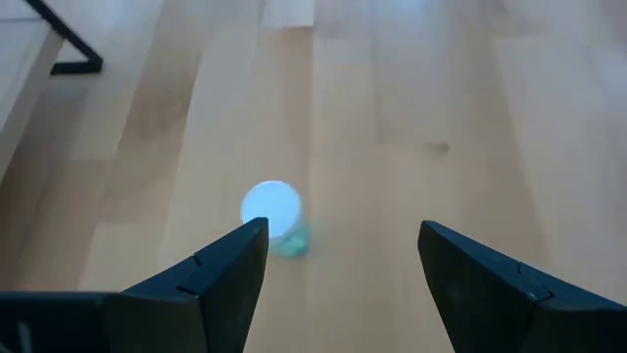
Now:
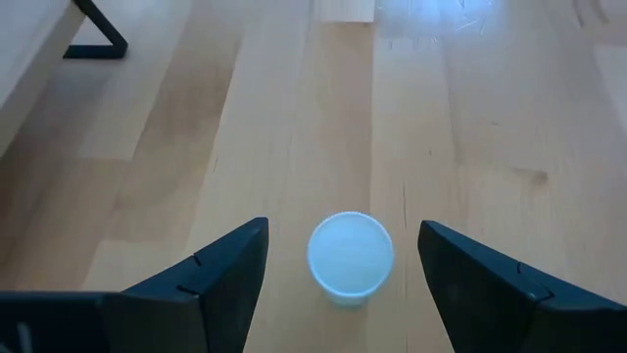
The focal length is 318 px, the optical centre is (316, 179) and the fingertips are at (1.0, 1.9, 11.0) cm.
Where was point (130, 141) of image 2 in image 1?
[113, 143]
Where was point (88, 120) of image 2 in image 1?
[76, 127]
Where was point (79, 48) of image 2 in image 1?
[62, 65]
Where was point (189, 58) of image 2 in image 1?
[158, 68]
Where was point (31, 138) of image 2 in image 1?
[31, 147]
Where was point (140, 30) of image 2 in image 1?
[114, 44]
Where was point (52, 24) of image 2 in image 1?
[36, 51]
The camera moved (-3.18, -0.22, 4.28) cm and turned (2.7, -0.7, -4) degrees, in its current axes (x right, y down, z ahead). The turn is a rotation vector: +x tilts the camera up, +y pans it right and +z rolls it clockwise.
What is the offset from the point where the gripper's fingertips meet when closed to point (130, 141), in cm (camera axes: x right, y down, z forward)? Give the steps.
In image 1: (113, 143)
Lens distortion: small
With the camera's turn undone = (113, 143) rotated by (-2.7, 0.7, 4) degrees = (122, 145)
Disparity in x = 122 - 130 = -8 px, too small to triangulate
Estimated depth ~ 19.4 cm
Right of the camera = (x - centre x) * depth / focal length = (130 - 316) * 19.4 / 318 = -11.3 cm
Down from the camera = (y - centre y) * depth / focal length = (141 - 179) * 19.4 / 318 = -2.3 cm
From the fingertips = (right, down, depth) - fingertips = (-11.3, -2.3, 19.4) - (1.0, 1.9, 11.0) = (-12.3, -4.2, 8.4) cm
Between the fingers? no
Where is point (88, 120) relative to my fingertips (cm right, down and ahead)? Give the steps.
In image 1: (76, 127)
Lens distortion: small
With the camera's turn undone = (76, 127) rotated by (-2.7, 0.7, 4) degrees = (87, 127)
Disparity in y = 127 - 120 = 7 px, too small to triangulate
Estimated depth ~ 20.4 cm
Right of the camera ~ -14.8 cm
Down from the camera ~ -3.9 cm
From the fingertips = (right, down, depth) - fingertips = (-14.8, -3.9, 20.4) - (1.0, 1.9, 11.0) = (-15.8, -5.8, 9.4) cm
Between the fingers? no
